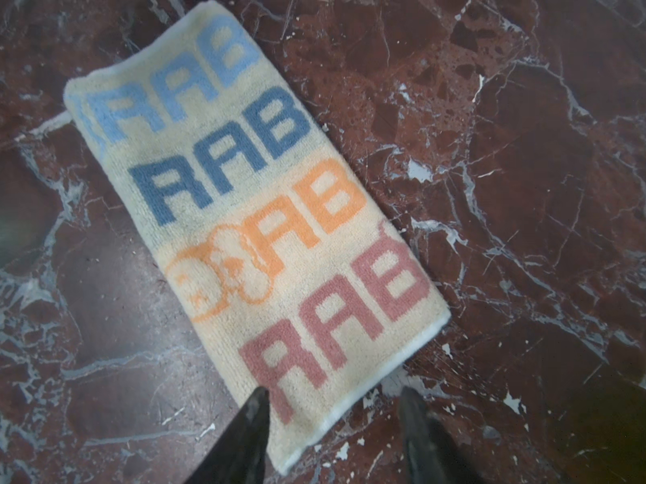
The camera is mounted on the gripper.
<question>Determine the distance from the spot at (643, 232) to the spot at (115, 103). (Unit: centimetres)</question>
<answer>38.7</answer>
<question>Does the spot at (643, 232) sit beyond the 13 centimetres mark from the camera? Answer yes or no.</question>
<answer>yes</answer>
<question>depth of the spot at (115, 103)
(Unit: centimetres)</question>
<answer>18.8</answer>
